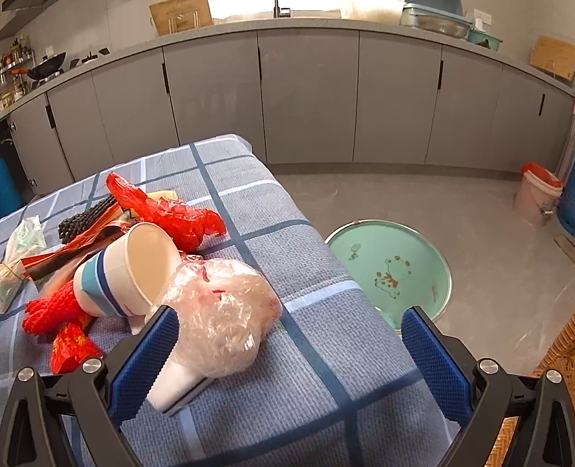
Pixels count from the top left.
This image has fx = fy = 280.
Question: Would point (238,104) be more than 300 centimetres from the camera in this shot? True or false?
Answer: false

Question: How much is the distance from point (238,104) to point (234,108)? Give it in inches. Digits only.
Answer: 1.0

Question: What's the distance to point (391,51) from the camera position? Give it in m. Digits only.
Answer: 0.928

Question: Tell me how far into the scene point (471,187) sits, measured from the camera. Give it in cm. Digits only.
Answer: 126.3

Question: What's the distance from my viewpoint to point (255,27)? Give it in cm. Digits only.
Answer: 87.4

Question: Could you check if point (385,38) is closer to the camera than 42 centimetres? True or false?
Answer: false

